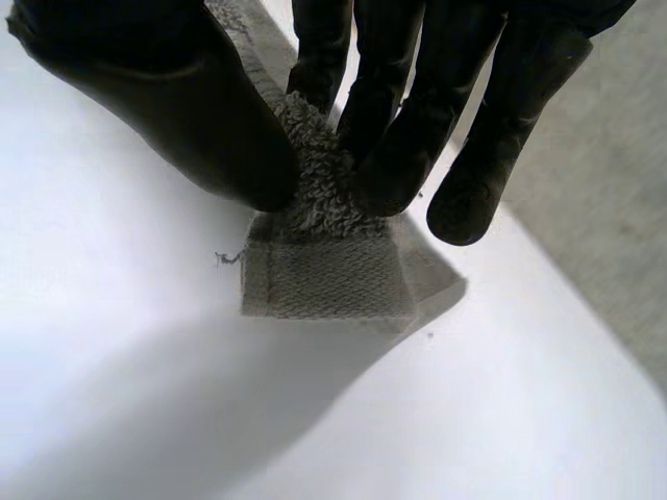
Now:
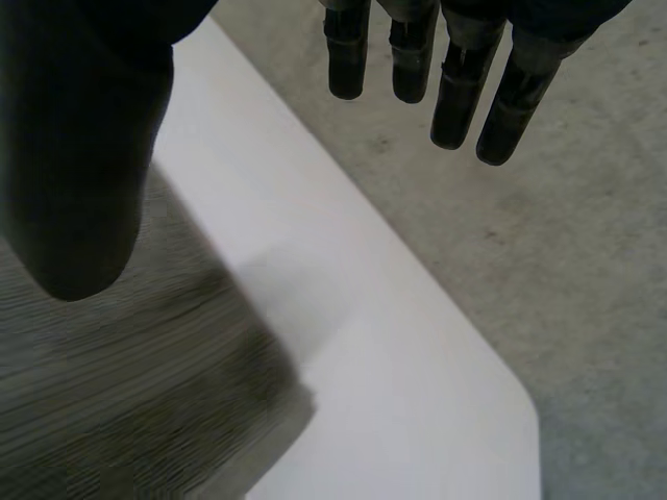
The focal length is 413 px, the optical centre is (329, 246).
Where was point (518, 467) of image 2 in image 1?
[643, 469]
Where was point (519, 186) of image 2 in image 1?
[665, 179]
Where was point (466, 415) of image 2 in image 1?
[585, 406]
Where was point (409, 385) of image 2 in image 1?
[526, 367]
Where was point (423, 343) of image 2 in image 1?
[543, 331]
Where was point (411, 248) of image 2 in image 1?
[534, 239]
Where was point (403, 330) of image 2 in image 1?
[523, 317]
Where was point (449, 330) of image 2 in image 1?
[572, 324]
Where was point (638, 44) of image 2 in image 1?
out of view
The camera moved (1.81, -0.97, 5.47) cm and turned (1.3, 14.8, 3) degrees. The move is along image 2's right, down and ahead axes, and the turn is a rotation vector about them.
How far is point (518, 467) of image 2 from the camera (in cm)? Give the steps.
In image 1: (643, 469)
Lens distortion: small
Without the rotation = (643, 469) rotated by (-1.3, -14.8, -3) degrees = (511, 436)
Parallax in y = 436 - 467 = -31 px
Pixels from centre = 436 - 246 = 190 px
Depth = (focal length · move down - pixels from centre · move ahead) / parallax = (413 · (-0.97) - 190 · 5.47) / (-31) = (-400.61 - 1039.3) / (-31) = -1439.91 / (-31) = 46.4 cm
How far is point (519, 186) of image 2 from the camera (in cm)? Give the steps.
In image 1: (665, 179)
Lens distortion: small
Without the rotation = (665, 179) rotated by (-1.3, -14.8, -3) degrees = (512, 185)
Parallax in x = 512 - 519 = -7 px, too small to triangulate
Depth by eye ≈ 54.3 cm
